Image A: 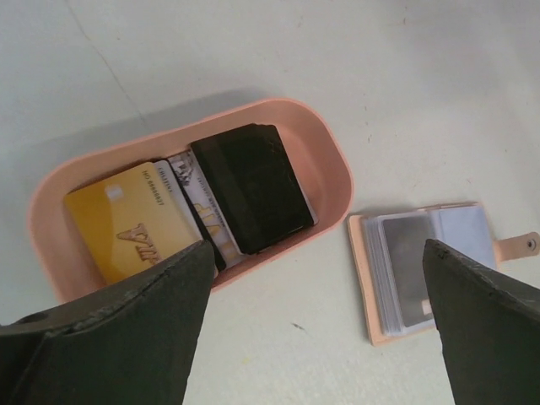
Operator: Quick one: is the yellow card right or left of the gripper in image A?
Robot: Left.
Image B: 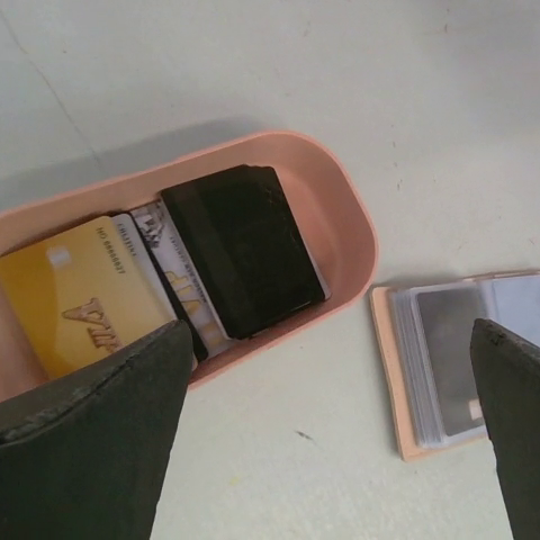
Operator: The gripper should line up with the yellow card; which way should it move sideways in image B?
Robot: Left.
